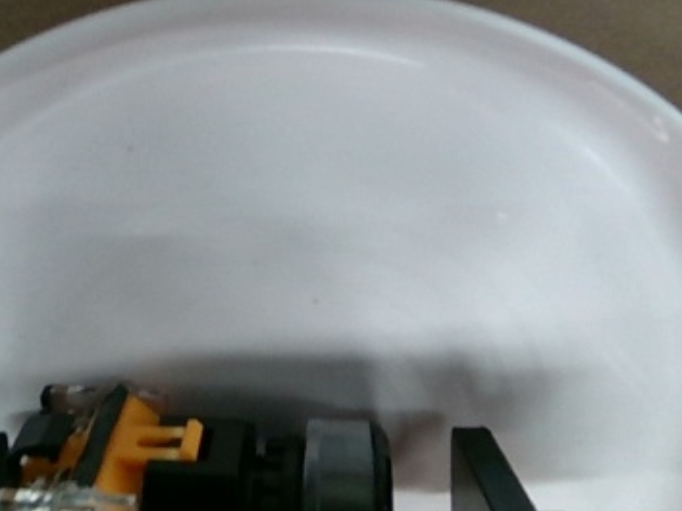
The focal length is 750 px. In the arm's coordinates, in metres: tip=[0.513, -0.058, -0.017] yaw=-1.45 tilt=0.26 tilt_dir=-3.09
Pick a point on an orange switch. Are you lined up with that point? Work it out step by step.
Orange switch: at (189, 496)
Where the gripper would land: (230, 442)
Offset right in the picture ~ -0.004 m
Offset up in the picture ~ 0.019 m (measured in the arm's xy plane; from this camera angle, the point appears below the landing spot)
Picture right, in the arm's axes = (cos(yaw), sin(yaw)) = (cos(-1.45), sin(-1.45)) = (0.121, -0.993)
Picture up, in the arm's axes = (-sin(yaw), cos(yaw)) = (0.993, 0.121)
Move = offset right * picture right + offset up * picture up = -0.004 * (0.121, -0.993) + 0.019 * (0.993, 0.121) = (0.018, 0.006) m
Target = tip + move = (0.513, -0.058) + (0.018, 0.006) = (0.531, -0.052) m
Length of the move = sqrt(0.018**2 + 0.006**2) = 0.019 m
Lined up (within 0.02 m)? 0.019 < 0.02, so yes
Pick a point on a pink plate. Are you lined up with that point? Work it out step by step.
Pink plate: at (295, 186)
Where the gripper would land: (230, 442)
Offset right in the picture ~ 0.014 m
Offset up in the picture ~ 0.066 m
Picture right, in the arm's axes = (cos(yaw), sin(yaw)) = (cos(-1.45), sin(-1.45)) = (0.121, -0.993)
Picture up, in the arm's axes = (-sin(yaw), cos(yaw)) = (0.993, 0.121)
Move = offset right * picture right + offset up * picture up = 0.014 * (0.121, -0.993) + 0.066 * (0.993, 0.121) = (0.067, -0.006) m
Target = tip + move = (0.513, -0.058) + (0.067, -0.006) = (0.580, -0.064) m
Length of the move = sqrt(0.067**2 + (-0.006)**2) = 0.067 m
Lined up (within 0.02 m)? 0.067 >= 0.02, so no
